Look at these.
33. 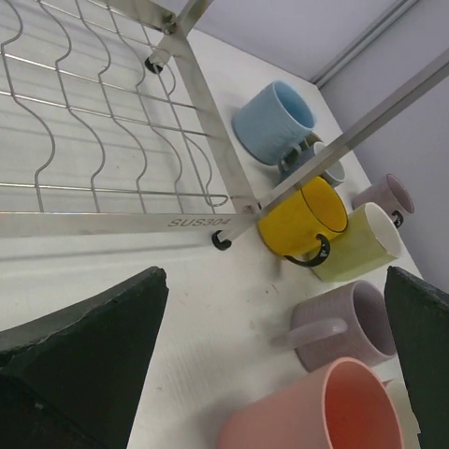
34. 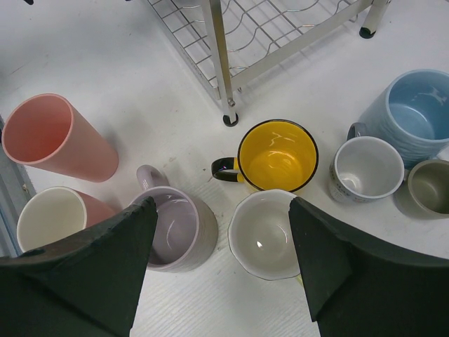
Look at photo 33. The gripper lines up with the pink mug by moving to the right.
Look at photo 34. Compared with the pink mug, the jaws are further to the right in the image.
